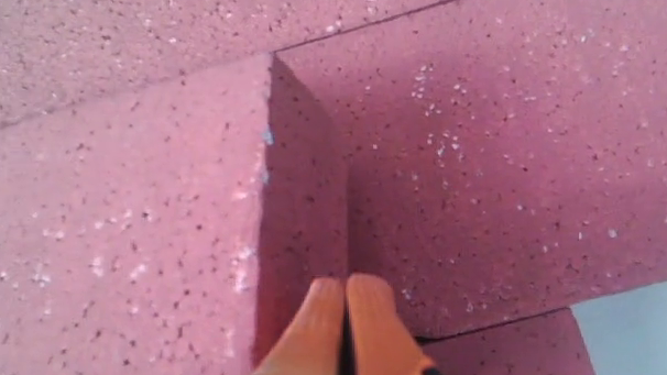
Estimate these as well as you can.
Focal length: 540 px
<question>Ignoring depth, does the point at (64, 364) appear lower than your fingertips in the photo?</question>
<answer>Yes.</answer>
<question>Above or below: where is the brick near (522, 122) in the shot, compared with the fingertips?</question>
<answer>Above.</answer>
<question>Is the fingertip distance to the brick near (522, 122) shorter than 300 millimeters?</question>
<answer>Yes.</answer>
